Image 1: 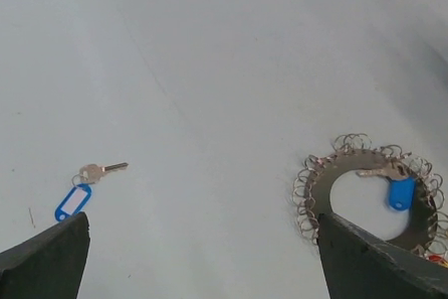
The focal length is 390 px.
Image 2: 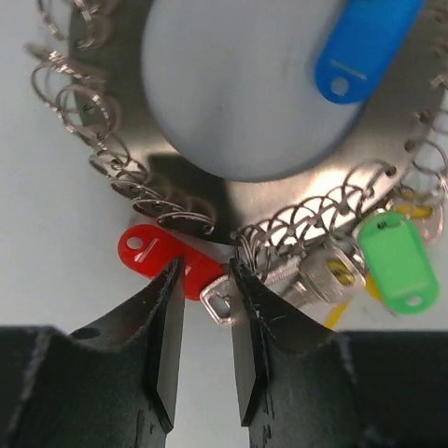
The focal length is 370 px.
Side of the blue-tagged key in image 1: right.
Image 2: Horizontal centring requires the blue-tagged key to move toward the left.
